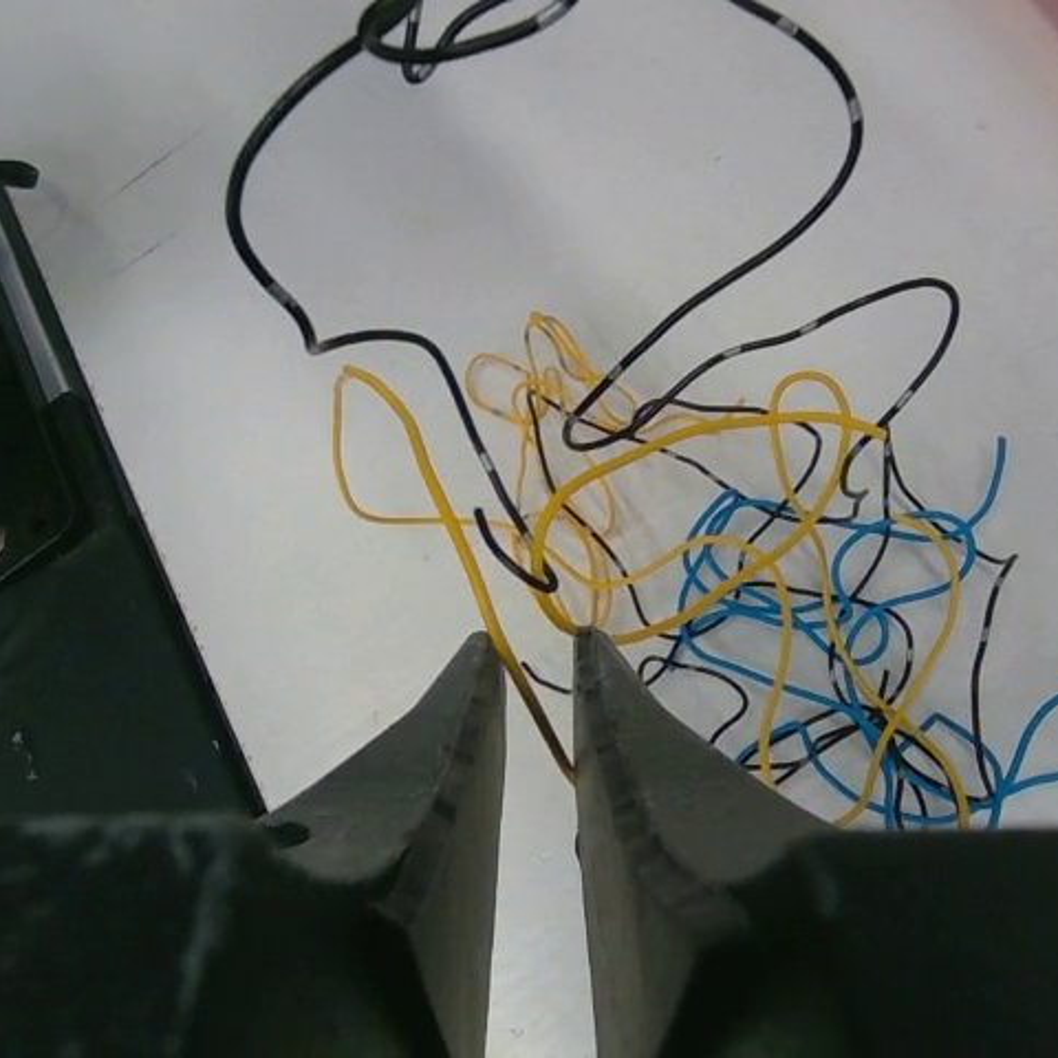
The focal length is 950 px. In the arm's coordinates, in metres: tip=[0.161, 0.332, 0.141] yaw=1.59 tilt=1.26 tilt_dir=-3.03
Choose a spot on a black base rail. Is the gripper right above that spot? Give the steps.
Black base rail: pixel (29, 552)
Spot straight below the gripper: (676, 759)
Offset right in the image ≈ -0.231 m
Offset up in the image ≈ 0.082 m
Image right, in the arm's axes = (cos(yaw), sin(yaw)) = (cos(1.59), sin(1.59)) = (-0.019, 1.000)
Image up, in the arm's axes = (-sin(yaw), cos(yaw)) = (-1.000, -0.019)
Move = offset right · image right + offset up · image up = -0.231 · (-0.019, 1.000) + 0.082 · (-1.000, -0.019) = (-0.078, -0.233) m
Target = tip + move = (0.161, 0.332) + (-0.078, -0.233) = (0.083, 0.099) m
Length of the move = √((-0.078)² + (-0.233)²) = 0.246 m
Lined up (within 0.02 m)? 0.246 ≥ 0.02, so no
